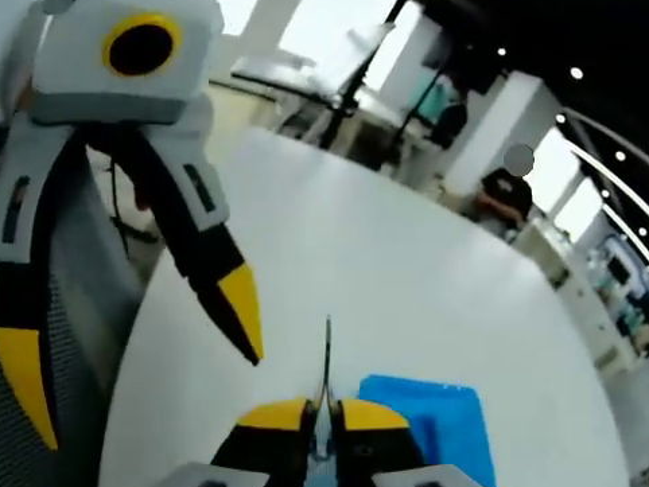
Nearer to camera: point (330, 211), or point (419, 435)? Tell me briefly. Of point (330, 211) and point (419, 435), nearest the camera position is point (419, 435).
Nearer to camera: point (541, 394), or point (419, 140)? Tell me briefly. Of point (541, 394) and point (419, 140), nearest the camera position is point (541, 394).
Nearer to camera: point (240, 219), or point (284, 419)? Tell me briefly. Of point (240, 219) and point (284, 419), nearest the camera position is point (284, 419).
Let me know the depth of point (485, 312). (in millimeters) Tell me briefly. The camera sees point (485, 312) at a depth of 430 millimetres.
